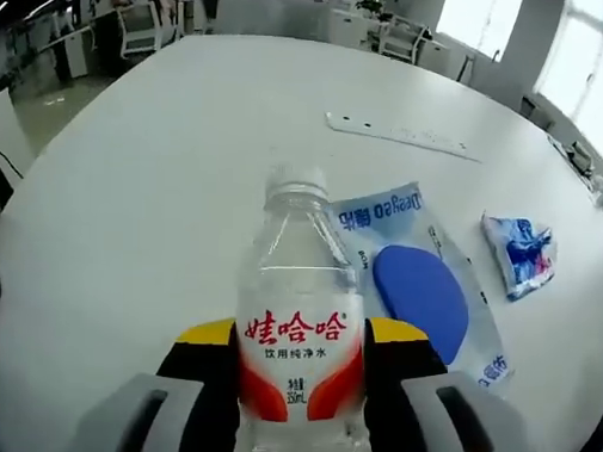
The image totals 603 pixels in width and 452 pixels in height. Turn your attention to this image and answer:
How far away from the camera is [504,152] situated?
42.3 centimetres

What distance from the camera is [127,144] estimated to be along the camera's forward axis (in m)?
0.252

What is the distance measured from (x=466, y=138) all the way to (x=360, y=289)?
0.421m

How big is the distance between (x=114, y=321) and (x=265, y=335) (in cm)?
14.5

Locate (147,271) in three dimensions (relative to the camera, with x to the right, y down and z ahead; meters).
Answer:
(-0.120, 0.037, 0.170)

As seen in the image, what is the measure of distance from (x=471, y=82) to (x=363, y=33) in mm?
1953

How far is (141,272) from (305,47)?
0.724 metres

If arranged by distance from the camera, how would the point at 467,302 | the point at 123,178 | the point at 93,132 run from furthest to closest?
the point at 93,132
the point at 123,178
the point at 467,302

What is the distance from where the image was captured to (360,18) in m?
2.106

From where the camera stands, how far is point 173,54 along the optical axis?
0.486 metres

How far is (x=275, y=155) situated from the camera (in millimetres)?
271

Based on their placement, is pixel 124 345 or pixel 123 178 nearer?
pixel 124 345

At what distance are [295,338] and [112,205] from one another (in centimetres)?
22.7

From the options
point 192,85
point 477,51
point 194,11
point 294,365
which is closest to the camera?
point 294,365

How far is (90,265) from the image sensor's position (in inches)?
6.24

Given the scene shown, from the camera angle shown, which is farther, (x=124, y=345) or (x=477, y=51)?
(x=477, y=51)

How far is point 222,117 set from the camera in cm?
30.6

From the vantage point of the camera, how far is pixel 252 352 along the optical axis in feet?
0.257

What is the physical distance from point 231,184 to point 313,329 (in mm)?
189

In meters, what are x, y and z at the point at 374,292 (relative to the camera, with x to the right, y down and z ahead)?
(0.054, 0.050, 0.179)

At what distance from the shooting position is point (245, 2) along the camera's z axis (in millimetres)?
622

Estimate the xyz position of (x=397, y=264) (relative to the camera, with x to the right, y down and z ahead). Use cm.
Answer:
(7.7, 3.1, 19.2)

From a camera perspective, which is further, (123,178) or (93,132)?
(93,132)
